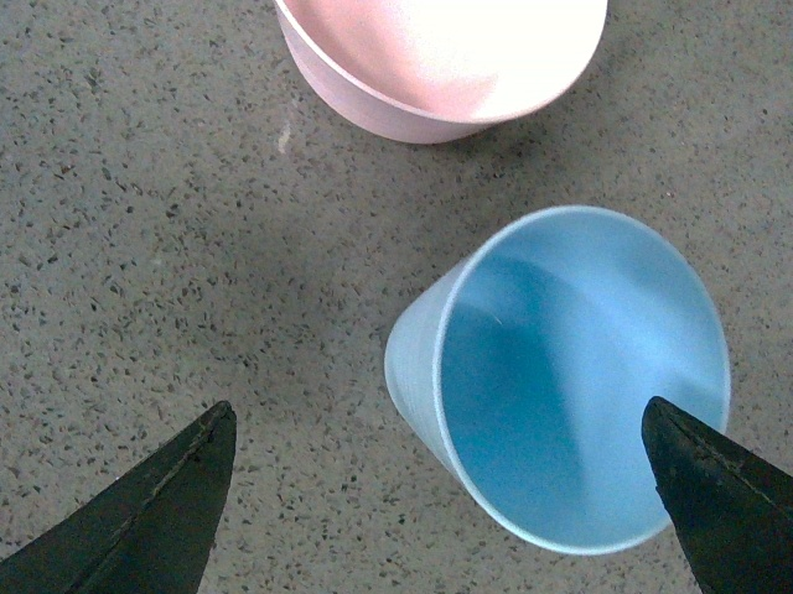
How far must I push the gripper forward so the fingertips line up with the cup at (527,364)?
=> ~0.073 m
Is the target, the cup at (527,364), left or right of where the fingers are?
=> right
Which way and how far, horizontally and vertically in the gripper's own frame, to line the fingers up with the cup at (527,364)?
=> 0.041 m to the right, then 0.043 m down
